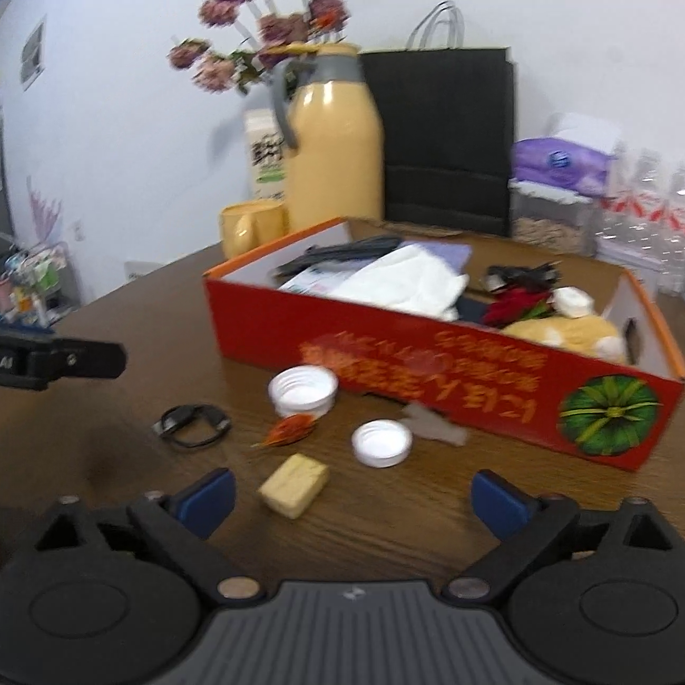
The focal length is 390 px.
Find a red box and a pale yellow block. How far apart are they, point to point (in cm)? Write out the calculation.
Red box: at (569, 403), depth: about 19.4 cm
Pale yellow block: at (297, 481), depth: about 19.0 cm
Difference in the image plane: about 15.2 cm
Depth difference = 19.4 - 19.0 = 0.4 cm
Straight-line distance = sqrt(difference in the image plane^2 + depth difference^2) = sqrt(15.2^2 + 0.4^2) = 15.2 cm
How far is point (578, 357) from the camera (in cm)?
17.8
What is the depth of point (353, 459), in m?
0.219
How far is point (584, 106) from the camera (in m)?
0.427
